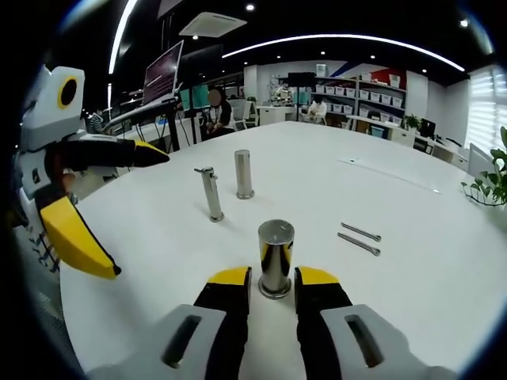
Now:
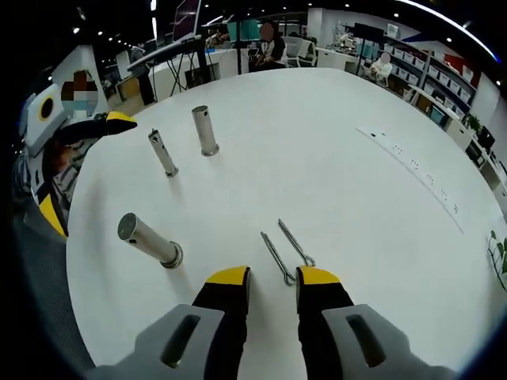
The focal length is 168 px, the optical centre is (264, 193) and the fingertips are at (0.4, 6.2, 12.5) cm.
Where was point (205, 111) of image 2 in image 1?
[246, 153]
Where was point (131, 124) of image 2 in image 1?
[162, 157]
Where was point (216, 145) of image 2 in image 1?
[249, 189]
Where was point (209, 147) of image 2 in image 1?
[247, 190]
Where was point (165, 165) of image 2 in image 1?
[212, 209]
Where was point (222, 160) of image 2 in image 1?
[262, 201]
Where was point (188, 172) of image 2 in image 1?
[236, 215]
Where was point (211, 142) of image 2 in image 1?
[248, 185]
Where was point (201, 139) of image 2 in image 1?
[239, 182]
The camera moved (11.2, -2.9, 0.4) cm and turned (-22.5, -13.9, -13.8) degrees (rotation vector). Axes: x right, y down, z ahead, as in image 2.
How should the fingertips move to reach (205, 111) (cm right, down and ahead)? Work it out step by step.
Same point in image 1: (246, 153)
Lens distortion: too large to triangulate
Estimated depth ≈ 16.3 cm
Right of the camera ≈ -6.5 cm
Down from the camera ≈ -9.2 cm
Offset = (right, down, depth) - fingertips = (-6.5, -9.2, 16.3) - (0.4, 6.2, 12.5) = (-6.9, -15.4, 3.8) cm
Would closing now pinch that exact spot? no
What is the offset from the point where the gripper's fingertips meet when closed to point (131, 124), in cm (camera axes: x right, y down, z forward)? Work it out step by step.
Same point in image 1: (162, 157)
Lens distortion: too large to triangulate
Estimated depth ≈ 14.7 cm
Right of the camera ≈ -16.6 cm
Down from the camera ≈ -8.6 cm
Offset = (right, down, depth) - fingertips = (-16.6, -8.6, 14.7) - (0.4, 6.2, 12.5) = (-17.0, -14.8, 2.2) cm
Would closing now pinch that exact spot? no
